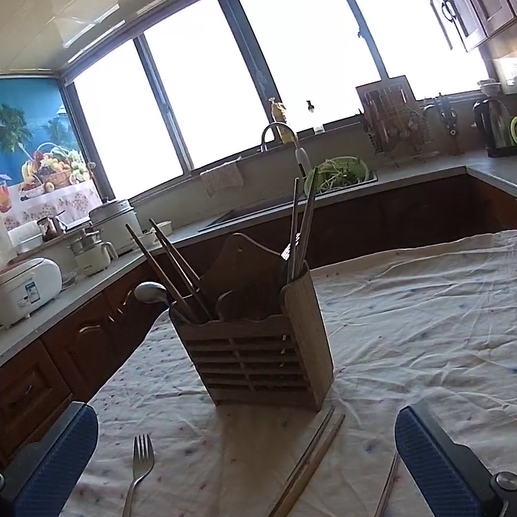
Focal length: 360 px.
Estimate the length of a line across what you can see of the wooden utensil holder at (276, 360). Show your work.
Physical size ≈ 15.5 cm
Opposite edges: (200, 377), (326, 335)
Size in pixels = √((326 - 200)² + (377 - 335)²) = 133 px
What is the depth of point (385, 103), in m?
1.350
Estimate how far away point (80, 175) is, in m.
2.206
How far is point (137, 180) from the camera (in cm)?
234.2
